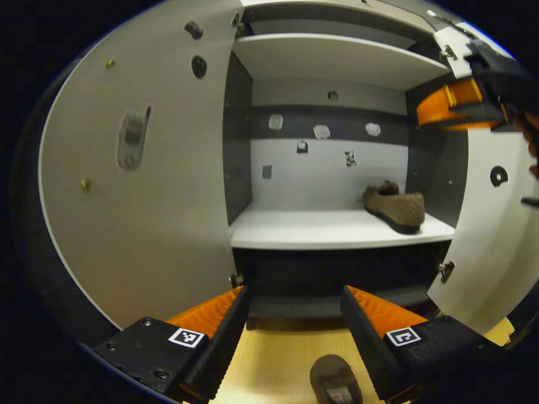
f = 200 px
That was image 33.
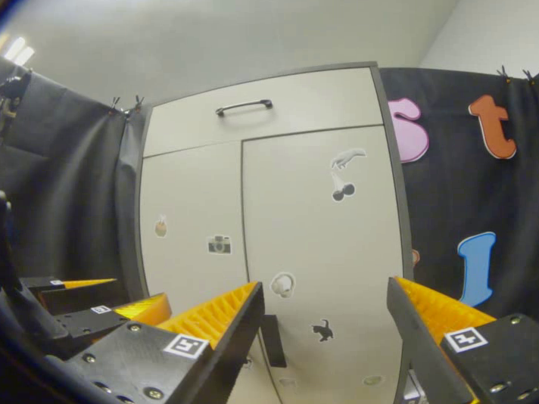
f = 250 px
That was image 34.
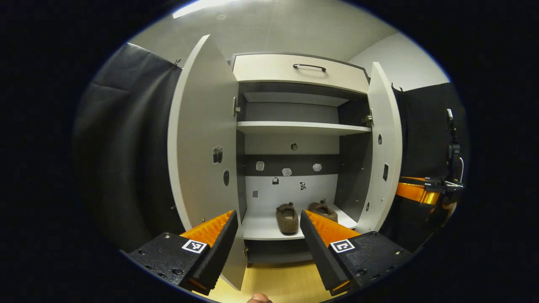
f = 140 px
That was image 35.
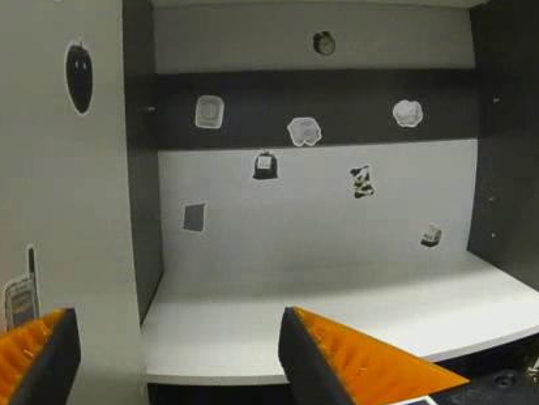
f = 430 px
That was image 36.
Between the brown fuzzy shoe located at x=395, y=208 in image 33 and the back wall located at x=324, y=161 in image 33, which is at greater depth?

the back wall

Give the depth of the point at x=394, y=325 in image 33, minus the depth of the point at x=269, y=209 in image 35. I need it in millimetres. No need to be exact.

-577 mm

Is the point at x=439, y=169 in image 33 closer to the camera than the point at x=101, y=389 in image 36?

no

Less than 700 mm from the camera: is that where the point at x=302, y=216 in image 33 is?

yes

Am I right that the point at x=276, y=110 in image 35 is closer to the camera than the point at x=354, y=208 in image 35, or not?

no

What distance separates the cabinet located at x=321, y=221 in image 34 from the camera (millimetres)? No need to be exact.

358 mm

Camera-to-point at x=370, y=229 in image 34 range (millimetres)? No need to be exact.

334 mm

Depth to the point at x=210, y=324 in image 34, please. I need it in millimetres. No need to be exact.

102 mm

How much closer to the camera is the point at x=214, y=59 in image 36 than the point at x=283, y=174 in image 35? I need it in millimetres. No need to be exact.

121 mm

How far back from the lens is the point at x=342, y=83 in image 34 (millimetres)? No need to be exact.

388 mm

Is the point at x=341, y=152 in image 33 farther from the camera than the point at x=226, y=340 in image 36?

yes

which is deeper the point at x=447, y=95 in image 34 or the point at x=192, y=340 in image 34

the point at x=447, y=95 in image 34

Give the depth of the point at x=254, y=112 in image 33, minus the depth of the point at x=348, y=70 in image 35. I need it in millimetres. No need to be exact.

167 mm

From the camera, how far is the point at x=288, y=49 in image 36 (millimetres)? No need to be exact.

539 mm

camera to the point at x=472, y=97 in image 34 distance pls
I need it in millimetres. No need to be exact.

524 mm

